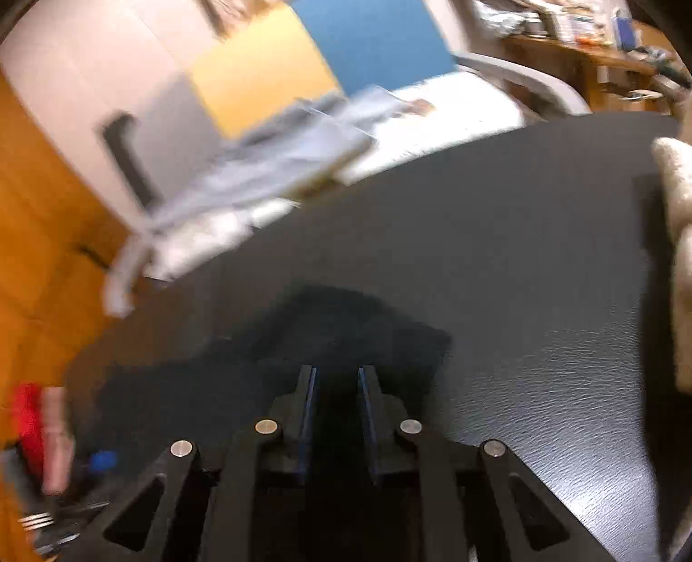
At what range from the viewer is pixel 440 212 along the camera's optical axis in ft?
0.72

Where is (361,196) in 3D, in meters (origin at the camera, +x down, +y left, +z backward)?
(-0.086, -0.016, -0.278)

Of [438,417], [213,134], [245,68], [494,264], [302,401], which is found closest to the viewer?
[302,401]

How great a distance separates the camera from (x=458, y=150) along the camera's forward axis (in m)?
0.27

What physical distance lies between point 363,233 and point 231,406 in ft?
0.59

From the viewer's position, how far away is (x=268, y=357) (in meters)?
0.20

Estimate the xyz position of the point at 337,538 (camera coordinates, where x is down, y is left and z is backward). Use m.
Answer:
(0.136, 0.003, -0.102)

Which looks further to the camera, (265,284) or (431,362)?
(265,284)

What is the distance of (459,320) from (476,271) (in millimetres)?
38

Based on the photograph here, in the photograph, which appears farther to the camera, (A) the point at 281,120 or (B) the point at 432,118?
(A) the point at 281,120

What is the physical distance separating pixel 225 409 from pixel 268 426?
14.1 cm

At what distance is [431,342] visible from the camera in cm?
15.9

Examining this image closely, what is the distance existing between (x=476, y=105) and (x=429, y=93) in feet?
0.41

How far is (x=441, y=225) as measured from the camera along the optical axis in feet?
0.69

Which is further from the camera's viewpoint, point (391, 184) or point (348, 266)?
point (391, 184)

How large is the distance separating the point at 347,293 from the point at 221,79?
2.823ft

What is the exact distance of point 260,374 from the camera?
7.63 inches

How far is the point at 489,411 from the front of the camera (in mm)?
120

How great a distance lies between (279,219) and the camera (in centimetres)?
32.2

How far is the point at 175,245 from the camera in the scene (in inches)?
27.16

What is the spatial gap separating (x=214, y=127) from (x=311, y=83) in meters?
0.34

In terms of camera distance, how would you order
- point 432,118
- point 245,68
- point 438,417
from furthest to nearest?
point 245,68 > point 432,118 > point 438,417

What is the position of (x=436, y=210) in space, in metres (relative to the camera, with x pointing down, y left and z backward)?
(-0.060, -0.076, -0.224)
